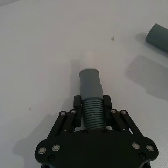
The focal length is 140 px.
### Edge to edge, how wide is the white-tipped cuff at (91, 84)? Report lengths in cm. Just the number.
2.4

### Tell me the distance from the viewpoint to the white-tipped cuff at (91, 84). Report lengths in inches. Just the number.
6.4

